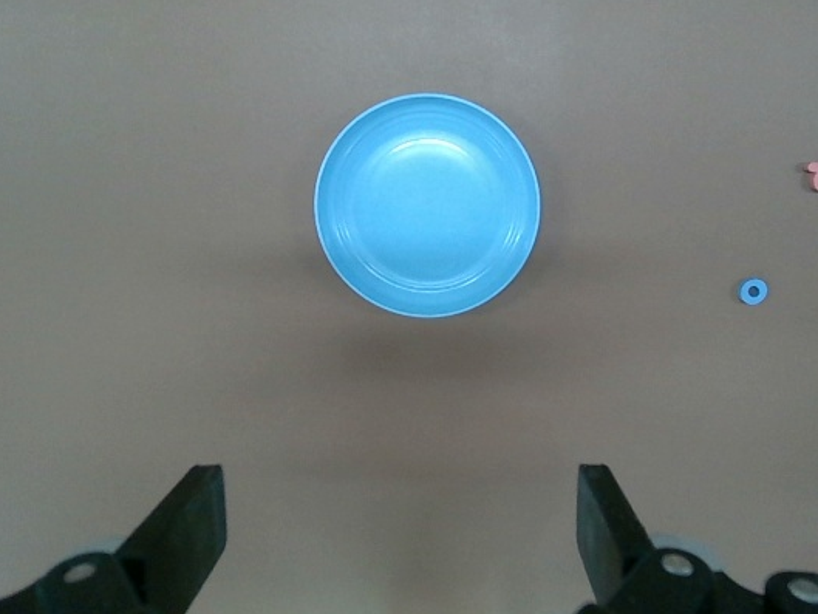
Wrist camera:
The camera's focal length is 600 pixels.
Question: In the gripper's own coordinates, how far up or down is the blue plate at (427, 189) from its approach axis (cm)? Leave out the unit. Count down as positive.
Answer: -8.4

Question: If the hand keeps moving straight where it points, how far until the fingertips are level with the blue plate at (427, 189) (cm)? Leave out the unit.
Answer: 38.2

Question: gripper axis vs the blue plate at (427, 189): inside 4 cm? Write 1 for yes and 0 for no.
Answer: 0

